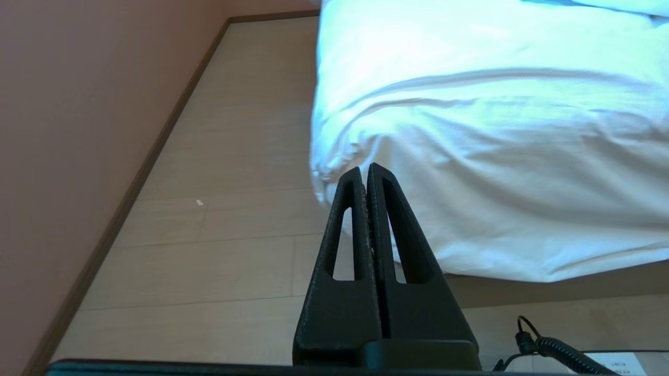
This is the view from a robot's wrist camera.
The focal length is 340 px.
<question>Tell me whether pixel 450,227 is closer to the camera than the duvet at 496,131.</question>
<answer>Nope.</answer>
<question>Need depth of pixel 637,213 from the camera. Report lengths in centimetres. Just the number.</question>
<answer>48.9</answer>
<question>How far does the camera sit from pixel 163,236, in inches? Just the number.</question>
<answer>41.5</answer>
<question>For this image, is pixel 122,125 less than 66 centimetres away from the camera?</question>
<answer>Nope.</answer>
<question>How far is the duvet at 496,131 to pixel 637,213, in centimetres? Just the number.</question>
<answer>26.4</answer>
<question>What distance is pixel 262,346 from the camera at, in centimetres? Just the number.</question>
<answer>79.3</answer>
